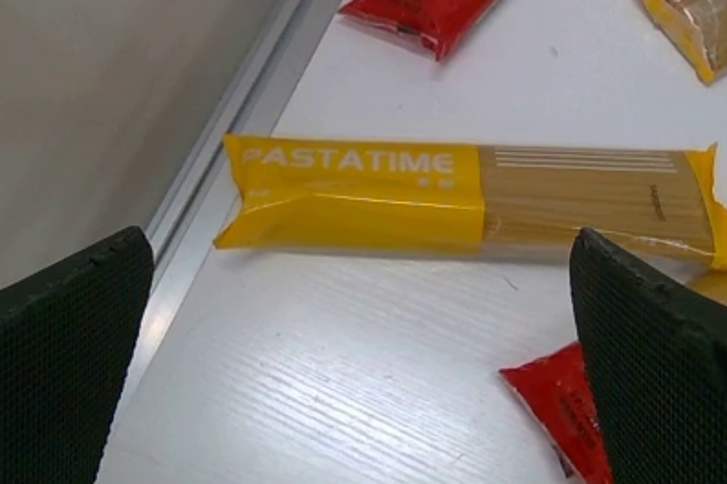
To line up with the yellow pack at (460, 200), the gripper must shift right.
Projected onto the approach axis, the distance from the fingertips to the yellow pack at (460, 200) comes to 166 mm.
